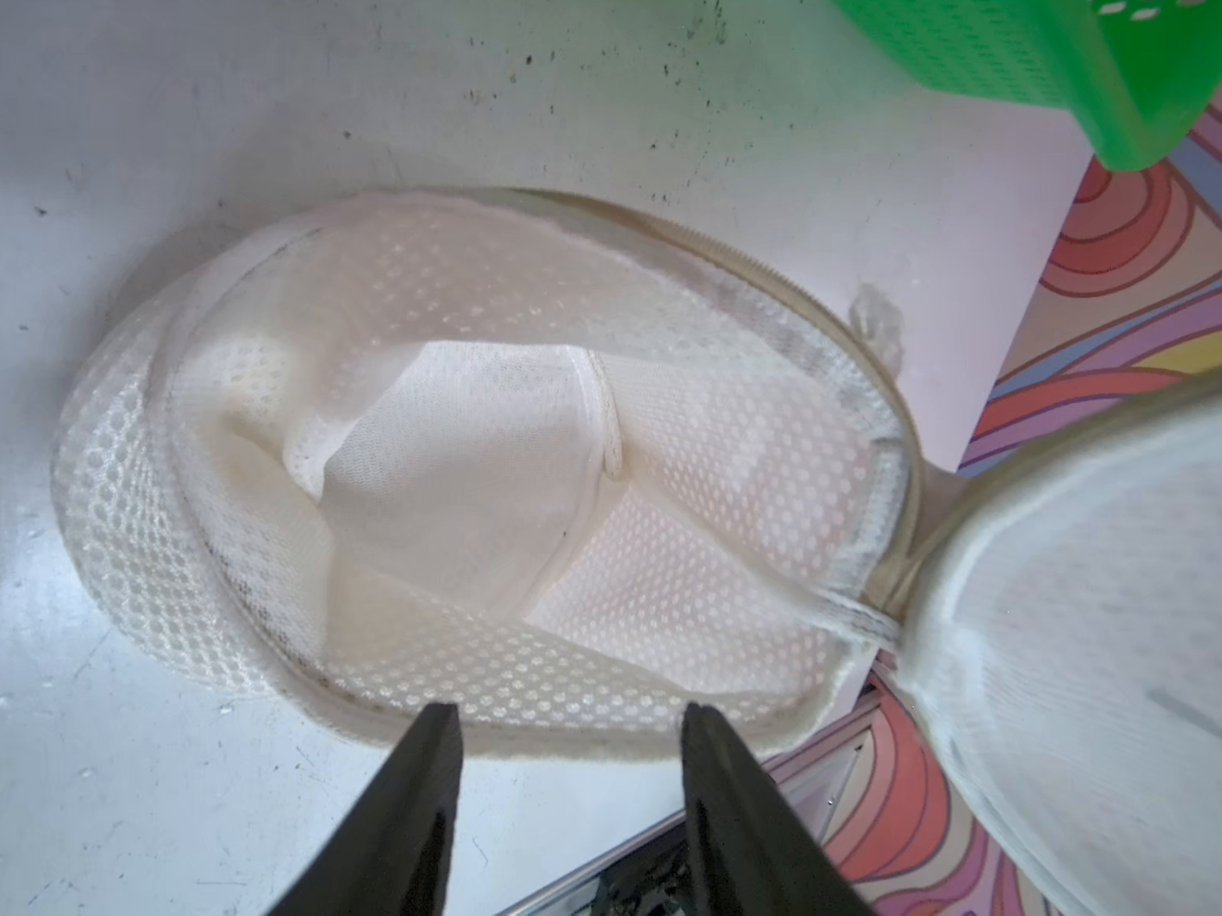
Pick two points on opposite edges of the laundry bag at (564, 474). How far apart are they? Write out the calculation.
Physical span: about 20.2 cm
Edges: (55, 459), (917, 486)
Apparent span = sqrt((917 - 55)^2 + (486 - 459)^2) = 862 px
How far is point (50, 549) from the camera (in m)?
0.139
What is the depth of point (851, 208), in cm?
26.9
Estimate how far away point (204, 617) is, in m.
0.128
